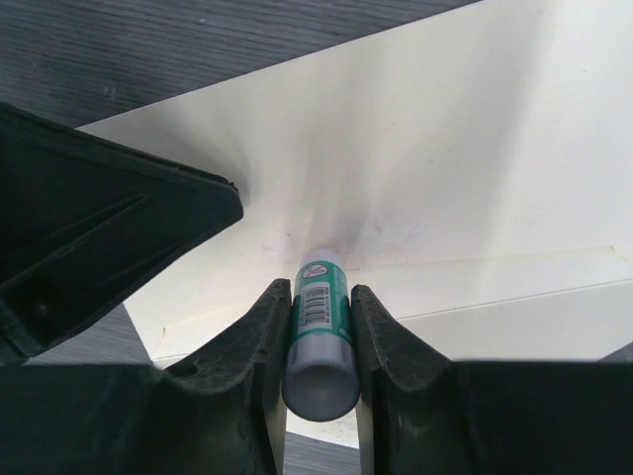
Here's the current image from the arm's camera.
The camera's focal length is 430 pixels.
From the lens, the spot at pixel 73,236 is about 5.1 inches away.
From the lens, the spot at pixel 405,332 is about 3.8 inches away.
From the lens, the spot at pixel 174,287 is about 7.5 inches away.
